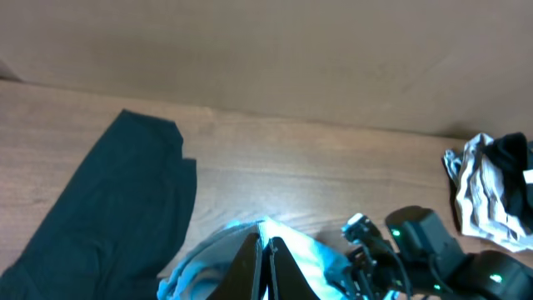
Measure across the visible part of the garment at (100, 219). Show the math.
Real span ≈ 22.9 cm
Edge pixels: (63, 193), (164, 265)
Apparent span = √((164 − 63)² + (265 − 193)²) = 124 px
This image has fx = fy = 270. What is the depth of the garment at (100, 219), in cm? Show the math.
Distance from the camera = focal length × real span / apparent span = 270 × 22.9 / 124 = 49.9 cm
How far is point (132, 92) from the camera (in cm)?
61.0
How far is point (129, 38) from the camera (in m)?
0.462
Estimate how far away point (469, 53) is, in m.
0.502
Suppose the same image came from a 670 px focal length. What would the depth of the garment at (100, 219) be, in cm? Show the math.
Distance from the camera = focal length × real span / apparent span = 670 × 22.9 / 124 = 123.7 cm
